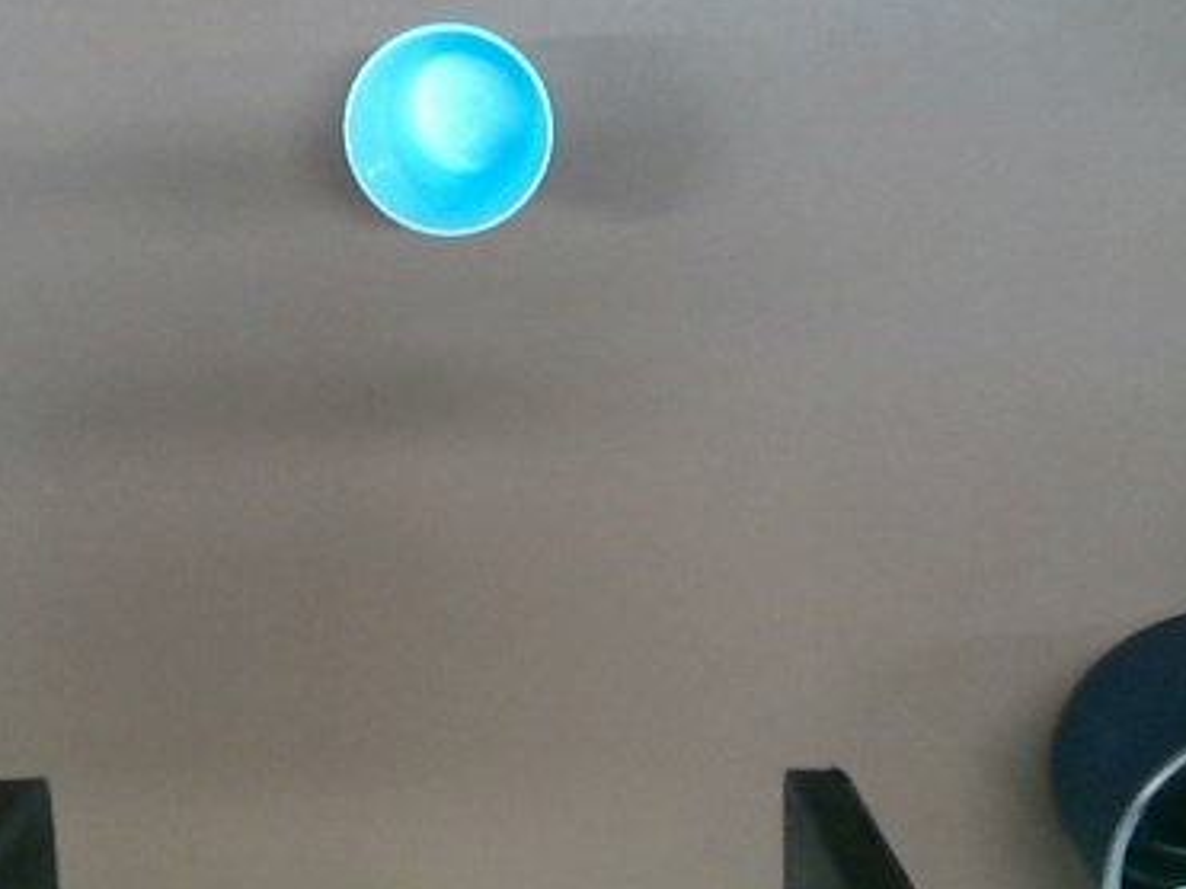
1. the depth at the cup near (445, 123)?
0.509 m.
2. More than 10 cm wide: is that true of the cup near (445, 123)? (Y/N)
N.
